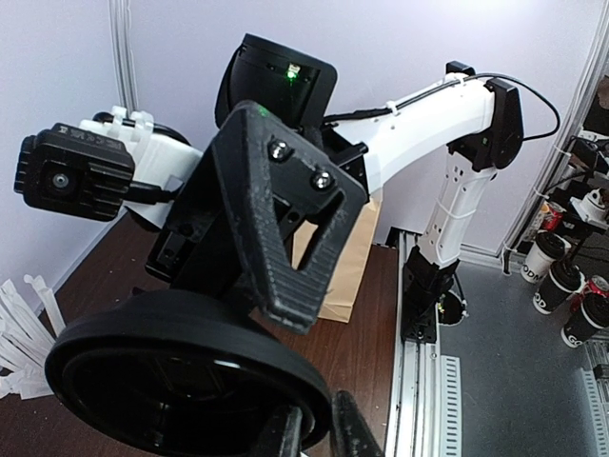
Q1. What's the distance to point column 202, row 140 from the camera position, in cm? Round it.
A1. 74 cm

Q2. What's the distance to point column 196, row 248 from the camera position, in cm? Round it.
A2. 15 cm

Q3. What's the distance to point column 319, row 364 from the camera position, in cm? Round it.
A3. 51 cm

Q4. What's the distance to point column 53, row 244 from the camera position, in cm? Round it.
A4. 55 cm

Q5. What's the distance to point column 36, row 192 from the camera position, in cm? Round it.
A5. 10 cm

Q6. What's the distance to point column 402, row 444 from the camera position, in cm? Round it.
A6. 41 cm

